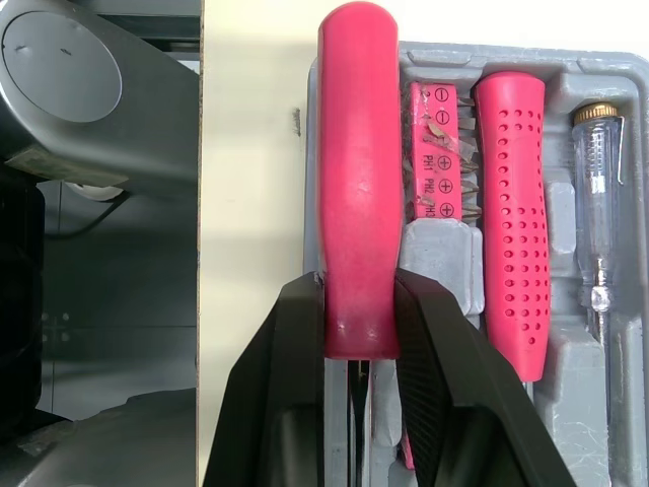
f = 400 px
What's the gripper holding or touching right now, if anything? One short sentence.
The gripper jaws are closed around the lower end of a pink handle.
Check which of the point at (511, 239) and the screwdriver at (358, 153) is farther from the camera.
The point at (511, 239).
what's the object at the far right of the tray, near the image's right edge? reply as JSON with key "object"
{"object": "voltage tester screwdriver with a clear handle"}
What's the 3D distance the point at (210, 206) to the point at (367, 326)?
8.2 centimetres.
Tell me how far it is between the screwdriver at (358, 153) and the point at (249, 175).
6.4 centimetres.
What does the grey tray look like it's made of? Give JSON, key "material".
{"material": "plastic"}
Need depth of the point at (597, 399) from the camera.
12.4 centimetres.
